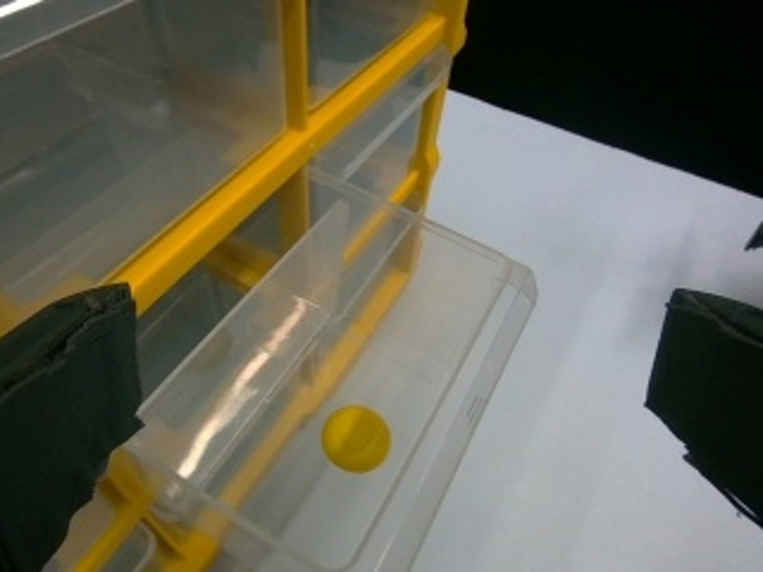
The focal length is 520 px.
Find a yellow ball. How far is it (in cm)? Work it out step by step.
Position in the image: (358, 434)
Endpoints: (356, 406), (356, 470)
Span in pixels = 470 − 406 = 64 px
True span ≈ 2.7 cm
Distance from the camera = focal length × true span / span in pixels = 520 × 2.7 / 64 = 21.9 cm
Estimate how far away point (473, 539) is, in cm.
30.4
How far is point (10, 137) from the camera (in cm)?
10.3
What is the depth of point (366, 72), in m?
0.221
